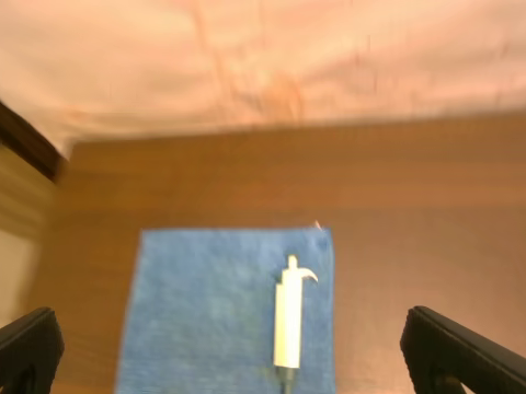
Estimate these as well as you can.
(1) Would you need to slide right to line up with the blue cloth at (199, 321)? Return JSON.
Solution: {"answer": false}
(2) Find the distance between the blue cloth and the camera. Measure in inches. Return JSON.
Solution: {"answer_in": 19.3}
